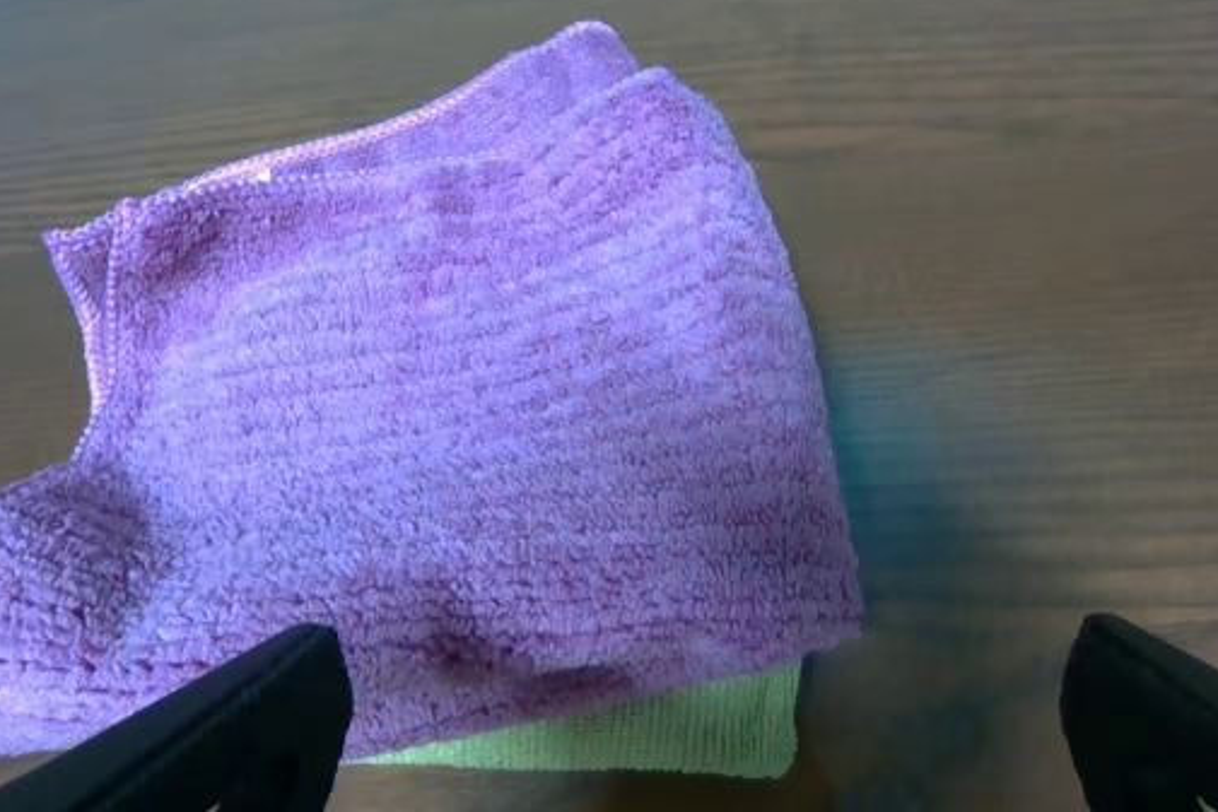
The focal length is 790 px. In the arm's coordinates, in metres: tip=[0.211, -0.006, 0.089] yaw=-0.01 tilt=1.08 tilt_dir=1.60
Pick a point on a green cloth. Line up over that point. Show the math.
Green cloth: at (640, 728)
Spot straight below the gripper: (715, 765)
Error right in the picture ≈ -0.015 m
Error up in the picture ≈ 0.006 m
Picture right, in the arm's axes = (cos(yaw), sin(yaw)) = (cos(-0.01), sin(-0.01)) = (1.000, -0.010)
Picture up, in the arm's axes = (-sin(yaw), cos(yaw)) = (0.010, 1.000)
Move = error right × picture right + error up × picture up = -0.015 × (1.000, -0.010) + 0.006 × (0.010, 1.000) = (-0.015, 0.006) m
Target = tip + move = (0.211, -0.006) + (-0.015, 0.006) = (0.196, 0.000) m
Distance to move = √((-0.015)² + 0.006²) = 0.016 m
Lined up before the move (within 0.02 m)? 0.016 < 0.02, so yes
